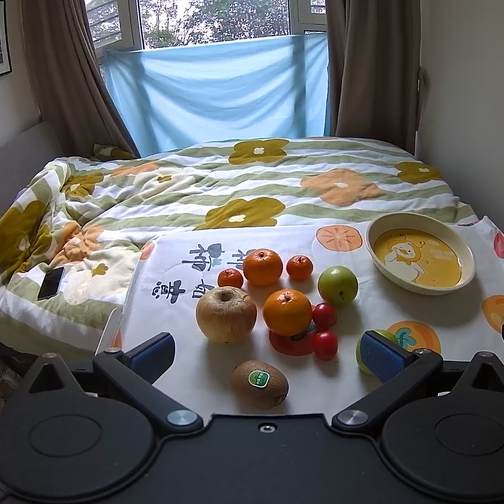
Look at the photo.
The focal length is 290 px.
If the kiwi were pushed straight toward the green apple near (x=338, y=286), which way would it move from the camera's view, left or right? right
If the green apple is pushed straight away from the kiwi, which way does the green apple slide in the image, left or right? right
